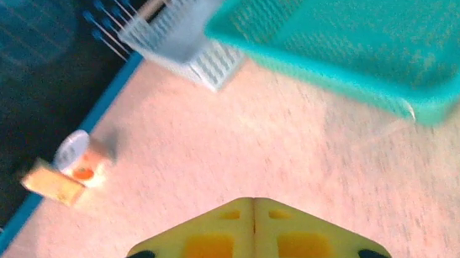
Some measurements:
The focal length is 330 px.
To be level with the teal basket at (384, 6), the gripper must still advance 402 mm.
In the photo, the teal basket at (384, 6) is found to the right of the gripper.
